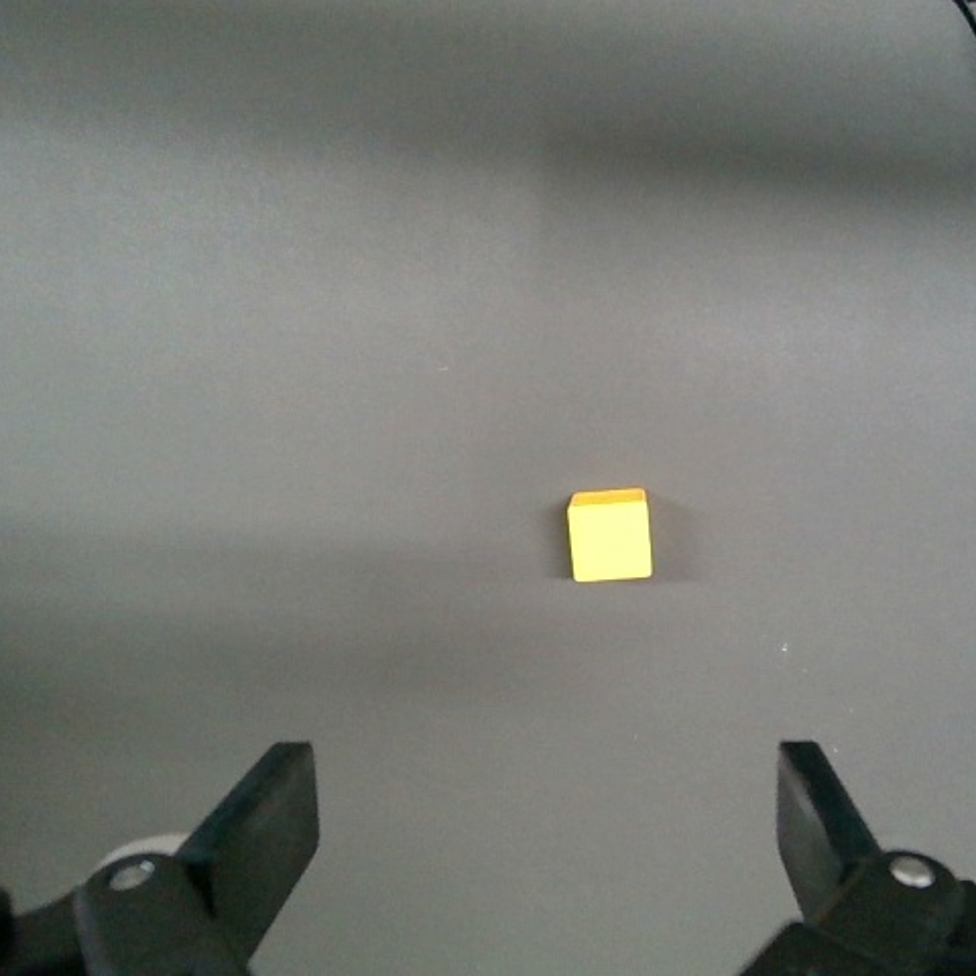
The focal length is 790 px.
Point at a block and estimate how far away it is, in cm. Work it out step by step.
Pixel: (608, 537)
Endpoints: (568, 537), (652, 533)
Apparent span = √((652 − 568)² + (537 − 533)²) = 84 px
Physical span ≈ 5.2 cm
Depth = focal length × physical span ÷ apparent span = 790 × 5.2 ÷ 84 = 48.9 cm
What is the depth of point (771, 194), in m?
0.51
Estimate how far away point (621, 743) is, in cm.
57.4
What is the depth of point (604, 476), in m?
0.54
